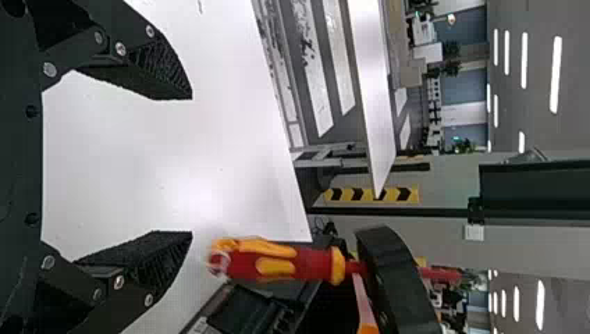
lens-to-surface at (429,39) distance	8.23m
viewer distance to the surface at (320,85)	2.74m
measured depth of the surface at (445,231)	2.38m
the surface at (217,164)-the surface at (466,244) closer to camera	the surface at (217,164)
